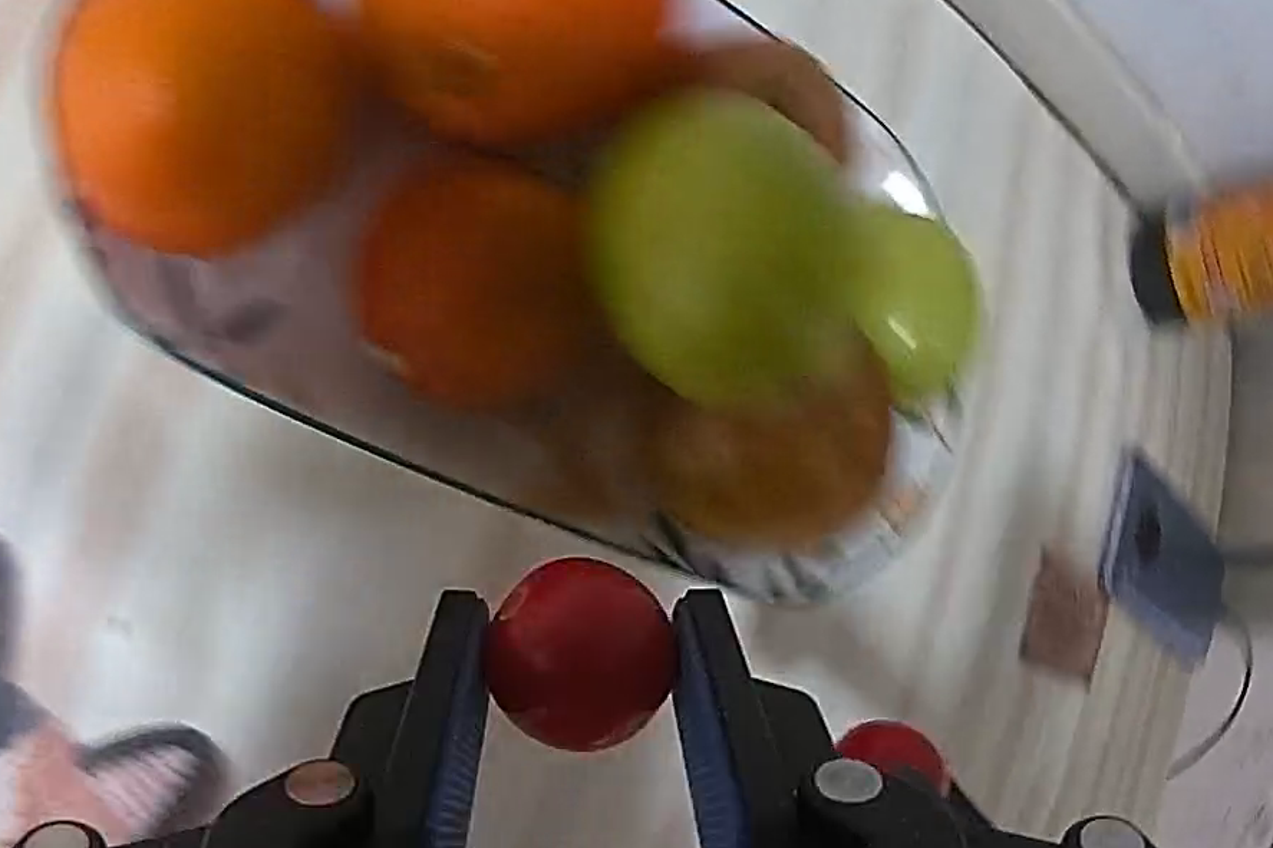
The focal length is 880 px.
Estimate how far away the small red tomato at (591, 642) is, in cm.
11.9
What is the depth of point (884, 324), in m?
0.224
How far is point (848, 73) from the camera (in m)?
0.300
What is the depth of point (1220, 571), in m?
0.423
